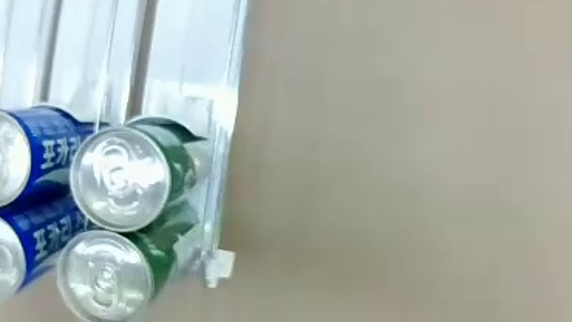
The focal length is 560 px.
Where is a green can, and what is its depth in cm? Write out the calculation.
Position in the image: (135, 167)
Edge pixels: (107, 129), (168, 205)
Apparent size = √((168 − 107)² + (205 − 129)²) = 97 px
Actual size ≈ 4.8 cm
Depth = focal length × actual size / apparent size = 560 × 4.8 / 97 = 27.7 cm
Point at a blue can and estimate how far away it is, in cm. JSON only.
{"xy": [3, 246], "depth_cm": 27.7}
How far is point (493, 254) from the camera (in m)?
0.39
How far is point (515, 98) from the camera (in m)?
0.38
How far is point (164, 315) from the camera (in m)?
0.42
